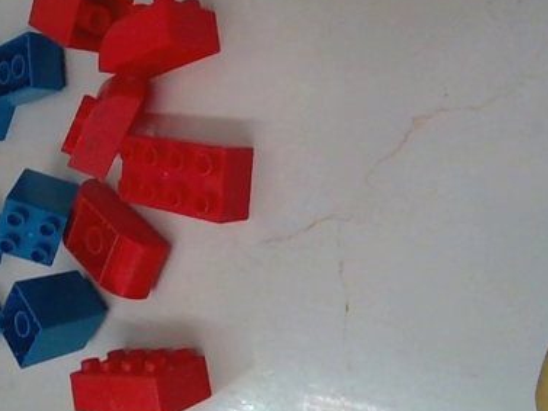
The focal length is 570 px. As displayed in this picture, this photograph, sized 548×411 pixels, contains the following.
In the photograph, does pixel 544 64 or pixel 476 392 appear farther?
pixel 476 392

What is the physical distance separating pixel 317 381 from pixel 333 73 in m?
0.123

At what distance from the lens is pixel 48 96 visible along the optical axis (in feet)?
1.074

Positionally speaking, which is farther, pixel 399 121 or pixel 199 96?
pixel 199 96

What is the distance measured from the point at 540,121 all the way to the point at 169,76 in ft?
0.544

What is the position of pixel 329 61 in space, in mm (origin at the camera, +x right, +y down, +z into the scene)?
(21, -56, 220)

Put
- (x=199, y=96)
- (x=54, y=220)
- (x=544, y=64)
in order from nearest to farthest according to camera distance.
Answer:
(x=544, y=64) < (x=199, y=96) < (x=54, y=220)

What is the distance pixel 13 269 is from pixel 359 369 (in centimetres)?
24.5

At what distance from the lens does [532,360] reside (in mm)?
187

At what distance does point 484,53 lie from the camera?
18.6cm

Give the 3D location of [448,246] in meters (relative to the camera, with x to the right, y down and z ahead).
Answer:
(0.059, 0.014, 0.199)

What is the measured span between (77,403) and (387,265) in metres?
0.168

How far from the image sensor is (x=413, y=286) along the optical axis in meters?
0.208

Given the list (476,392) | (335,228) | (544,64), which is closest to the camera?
(544,64)

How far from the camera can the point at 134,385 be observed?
25.2cm

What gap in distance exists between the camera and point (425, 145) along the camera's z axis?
20.1cm

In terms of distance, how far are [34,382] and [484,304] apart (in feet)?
0.938

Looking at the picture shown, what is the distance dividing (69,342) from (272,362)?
0.386 feet

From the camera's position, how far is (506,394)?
19.2cm

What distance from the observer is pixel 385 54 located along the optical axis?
0.206 meters

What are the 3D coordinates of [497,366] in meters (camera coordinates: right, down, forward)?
(0.073, 0.052, 0.193)

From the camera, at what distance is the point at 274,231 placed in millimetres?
242
